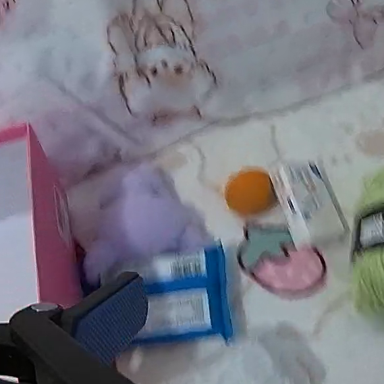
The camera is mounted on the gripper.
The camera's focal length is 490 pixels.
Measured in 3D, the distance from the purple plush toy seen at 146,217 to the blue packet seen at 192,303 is 0.083 meters.
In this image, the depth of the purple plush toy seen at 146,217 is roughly 0.414 meters.
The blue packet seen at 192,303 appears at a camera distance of 0.377 meters.
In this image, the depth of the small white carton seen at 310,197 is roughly 0.420 meters.
